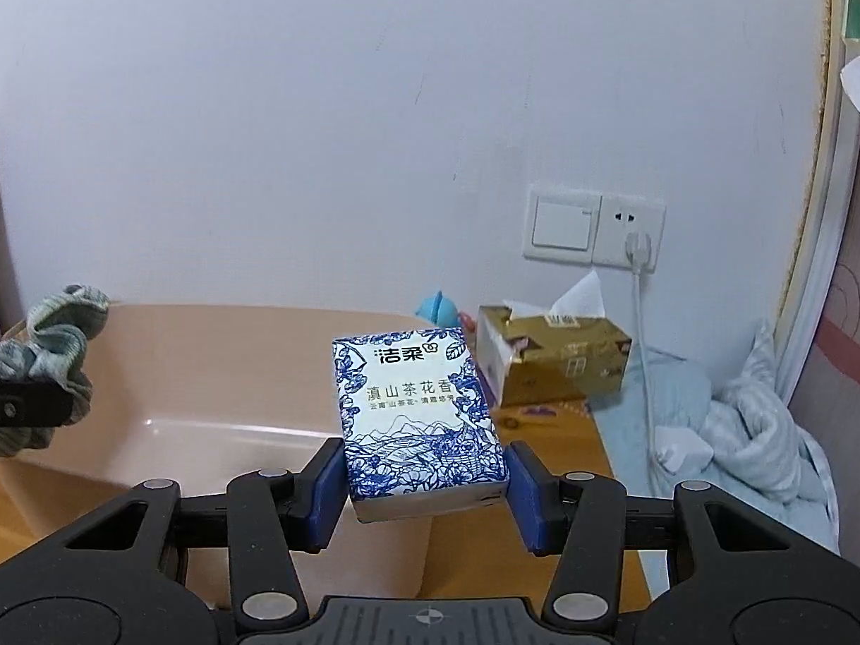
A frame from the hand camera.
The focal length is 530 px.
<question>Leaving out the nearer of the small blue toy near column 439, row 306 and the small blue-and-white tissue pack near column 416, row 416 to the camera, is the small blue toy near column 439, row 306 the one left?</question>
<answer>Yes.</answer>
<question>Suppose another picture is butted against this photo's right edge. Is the basket near column 207, row 399 nearer that shared border than the opposite edge?</question>
<answer>No.</answer>
<question>Suppose a robot must pull the basket near column 207, row 399, not push it, so it lines up with the image centre. Which side of the basket near column 207, row 399 should the gripper hold, left or right?</question>
<answer>Right.</answer>
